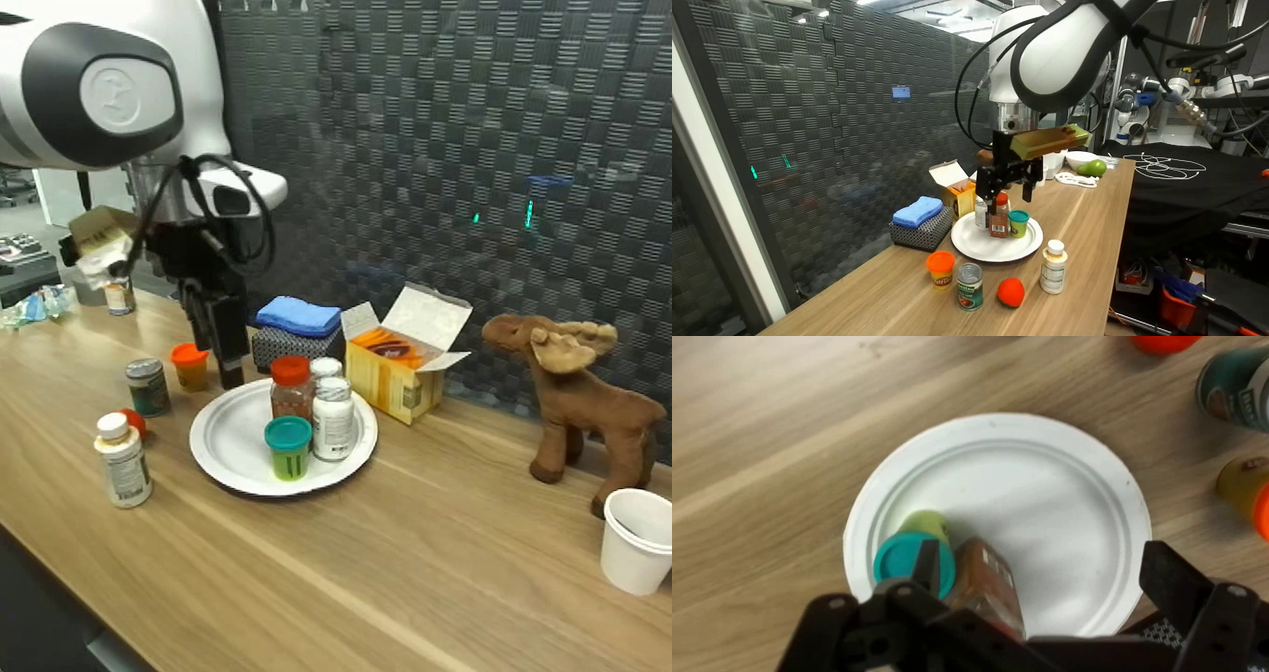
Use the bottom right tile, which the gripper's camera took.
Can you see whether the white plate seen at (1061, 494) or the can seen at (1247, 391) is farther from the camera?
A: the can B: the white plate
B
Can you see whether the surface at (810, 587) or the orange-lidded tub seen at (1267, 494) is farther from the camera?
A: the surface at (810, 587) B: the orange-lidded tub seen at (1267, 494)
A
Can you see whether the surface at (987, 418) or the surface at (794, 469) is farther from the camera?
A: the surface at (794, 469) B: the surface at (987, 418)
A
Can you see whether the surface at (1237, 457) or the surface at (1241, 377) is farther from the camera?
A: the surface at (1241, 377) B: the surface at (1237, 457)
B
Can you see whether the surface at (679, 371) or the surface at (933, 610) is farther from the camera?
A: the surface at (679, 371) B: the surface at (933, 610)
A
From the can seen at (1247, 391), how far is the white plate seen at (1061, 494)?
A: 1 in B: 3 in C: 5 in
C
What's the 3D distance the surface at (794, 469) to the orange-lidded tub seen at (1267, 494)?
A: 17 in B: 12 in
B
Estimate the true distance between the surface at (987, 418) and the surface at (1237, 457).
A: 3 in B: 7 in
B
